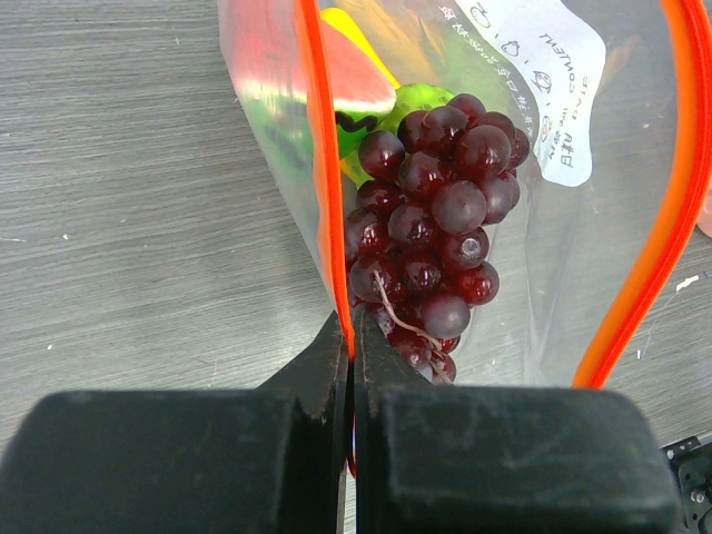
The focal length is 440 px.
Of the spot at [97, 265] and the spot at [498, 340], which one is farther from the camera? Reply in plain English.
Between the spot at [498, 340] and the spot at [97, 265], the object deeper in the scene is the spot at [498, 340].
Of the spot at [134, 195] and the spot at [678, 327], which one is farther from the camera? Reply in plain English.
Between the spot at [678, 327] and the spot at [134, 195], the object deeper in the scene is the spot at [678, 327].
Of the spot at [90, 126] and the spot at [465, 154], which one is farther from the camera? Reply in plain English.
Between the spot at [465, 154] and the spot at [90, 126], the object deeper in the scene is the spot at [90, 126].
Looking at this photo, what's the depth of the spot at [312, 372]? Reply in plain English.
Measured from the camera, the spot at [312, 372] is 9.1 centimetres away.
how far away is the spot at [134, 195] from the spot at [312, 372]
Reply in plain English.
The segment joining the spot at [312, 372] and the spot at [134, 195] has a length of 26.0 centimetres.
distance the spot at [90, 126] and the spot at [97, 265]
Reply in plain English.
In the real scene, the spot at [90, 126] and the spot at [97, 265] are separated by 9.3 centimetres, point to point.
